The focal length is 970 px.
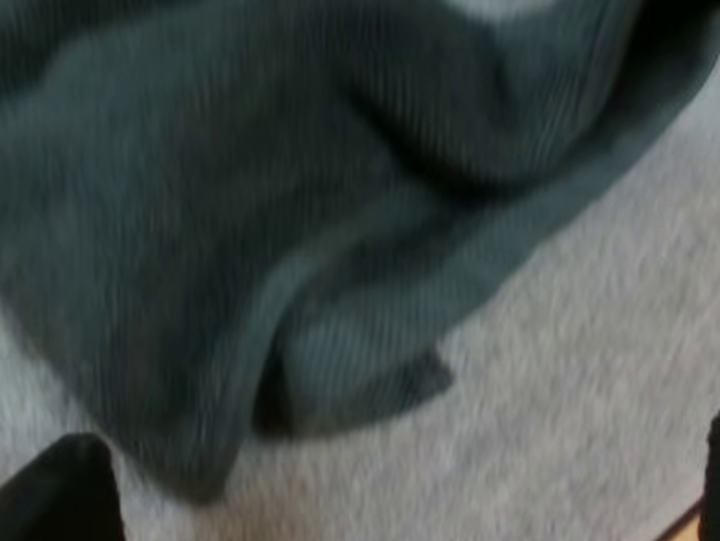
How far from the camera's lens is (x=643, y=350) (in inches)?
11.46

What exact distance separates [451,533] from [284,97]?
12.5 centimetres

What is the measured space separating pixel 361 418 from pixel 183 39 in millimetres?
112

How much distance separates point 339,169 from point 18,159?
0.270 feet

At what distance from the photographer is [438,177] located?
0.274 meters

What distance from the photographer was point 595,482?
278 mm

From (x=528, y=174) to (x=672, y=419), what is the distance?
0.277 ft

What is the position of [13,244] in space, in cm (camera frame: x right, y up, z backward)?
(-8.7, 0.7, -24.9)

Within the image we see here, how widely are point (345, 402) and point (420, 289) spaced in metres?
0.037

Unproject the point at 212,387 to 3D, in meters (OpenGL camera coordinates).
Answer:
(-0.037, -0.029, -0.245)

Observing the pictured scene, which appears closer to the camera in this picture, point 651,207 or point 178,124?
point 178,124

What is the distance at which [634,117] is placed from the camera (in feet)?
0.938

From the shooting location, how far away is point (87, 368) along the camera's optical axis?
243 mm

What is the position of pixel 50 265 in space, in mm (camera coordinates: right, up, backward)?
(-77, 1, -246)

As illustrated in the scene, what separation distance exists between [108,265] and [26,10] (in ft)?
0.239

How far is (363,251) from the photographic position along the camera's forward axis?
0.267 metres

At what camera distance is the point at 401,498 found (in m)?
0.264

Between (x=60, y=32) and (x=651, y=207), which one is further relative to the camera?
(x=651, y=207)

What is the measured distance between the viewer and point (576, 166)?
28.5cm

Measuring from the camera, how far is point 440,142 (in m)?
0.265
